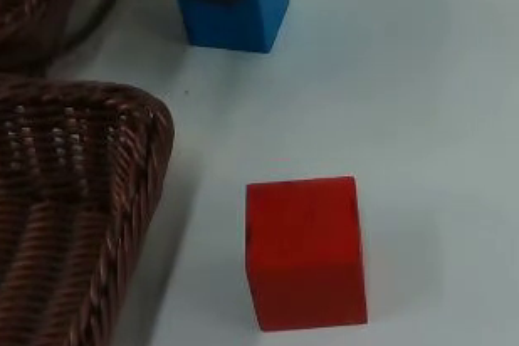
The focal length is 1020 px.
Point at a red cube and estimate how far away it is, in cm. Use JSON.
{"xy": [301, 225], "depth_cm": 44.2}
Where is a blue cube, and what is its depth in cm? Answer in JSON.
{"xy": [246, 24], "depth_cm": 57.6}
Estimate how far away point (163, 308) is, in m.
0.479
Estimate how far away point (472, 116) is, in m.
0.550
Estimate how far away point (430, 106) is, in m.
0.556
